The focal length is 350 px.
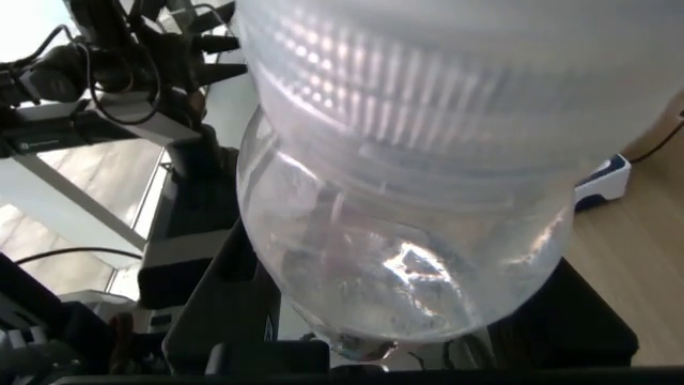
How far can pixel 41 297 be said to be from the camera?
292mm

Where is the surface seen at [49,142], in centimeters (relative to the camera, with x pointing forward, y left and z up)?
(45.6, 39.0, 6.4)

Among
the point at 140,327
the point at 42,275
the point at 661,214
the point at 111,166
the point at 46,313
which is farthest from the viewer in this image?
the point at 111,166

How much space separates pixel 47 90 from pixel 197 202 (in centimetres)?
22.3

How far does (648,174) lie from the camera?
51.8cm

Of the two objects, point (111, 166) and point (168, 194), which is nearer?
point (168, 194)

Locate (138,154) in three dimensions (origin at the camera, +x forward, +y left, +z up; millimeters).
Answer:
(2017, 1196, 213)

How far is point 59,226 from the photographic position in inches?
51.56

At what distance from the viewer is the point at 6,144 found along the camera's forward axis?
447 millimetres

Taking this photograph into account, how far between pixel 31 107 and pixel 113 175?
170.7cm

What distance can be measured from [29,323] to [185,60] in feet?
1.037

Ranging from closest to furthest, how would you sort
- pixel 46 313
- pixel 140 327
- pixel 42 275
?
1. pixel 46 313
2. pixel 140 327
3. pixel 42 275

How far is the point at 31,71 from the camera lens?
0.407 m

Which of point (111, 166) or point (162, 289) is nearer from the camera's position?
point (162, 289)

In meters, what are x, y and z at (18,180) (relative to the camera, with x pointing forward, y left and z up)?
(1.167, 1.104, 0.036)

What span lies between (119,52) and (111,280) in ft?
4.613

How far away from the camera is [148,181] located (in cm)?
182.4

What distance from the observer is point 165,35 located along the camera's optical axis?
0.434 m

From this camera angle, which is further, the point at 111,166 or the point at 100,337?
the point at 111,166

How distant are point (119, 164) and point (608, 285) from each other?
2268 mm

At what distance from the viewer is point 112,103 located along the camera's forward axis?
1.439 ft

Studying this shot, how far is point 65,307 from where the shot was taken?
0.308 m

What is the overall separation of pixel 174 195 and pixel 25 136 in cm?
19.3
